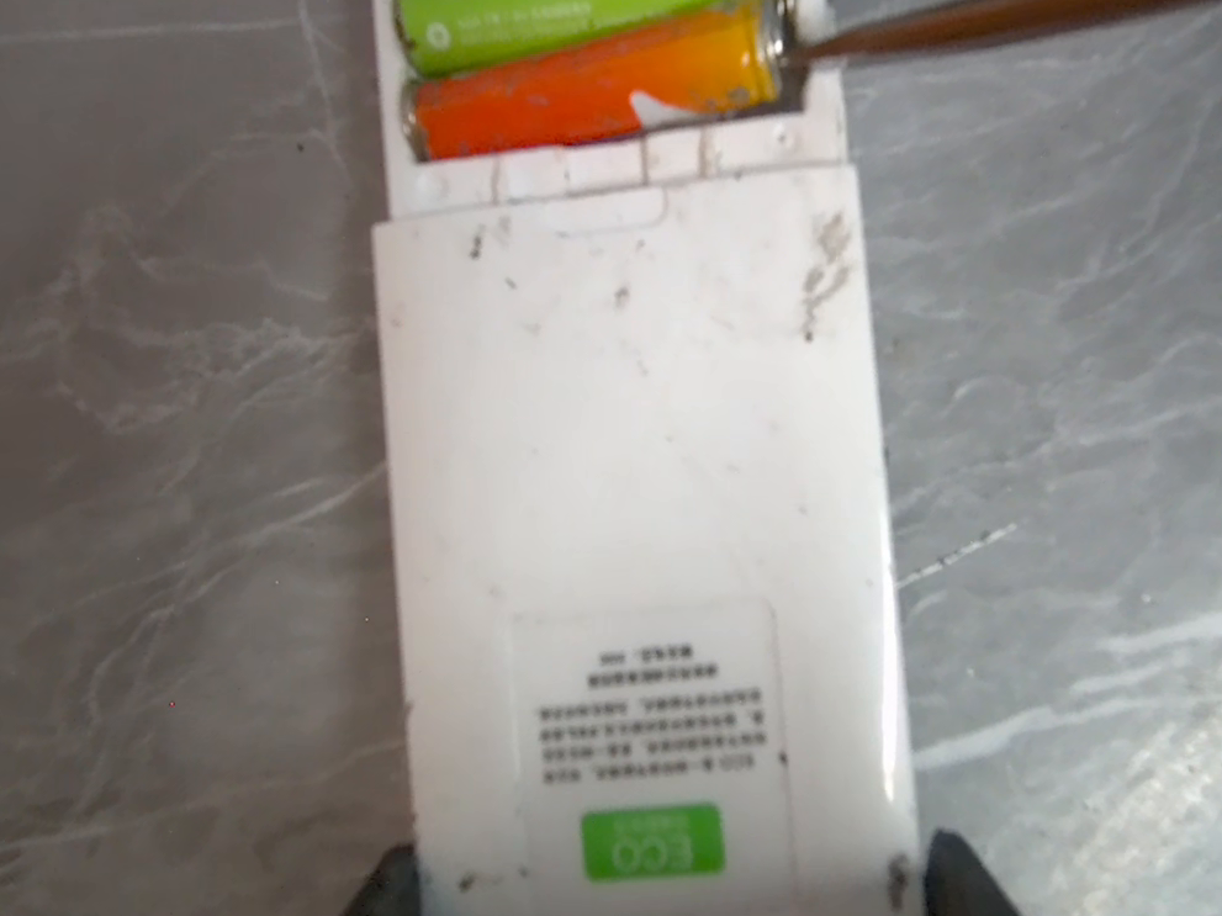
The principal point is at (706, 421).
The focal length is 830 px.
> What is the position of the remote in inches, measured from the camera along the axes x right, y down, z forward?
-0.2, 0.2, 3.5
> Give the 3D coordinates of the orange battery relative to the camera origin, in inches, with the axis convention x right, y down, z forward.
-0.4, -1.3, 3.7
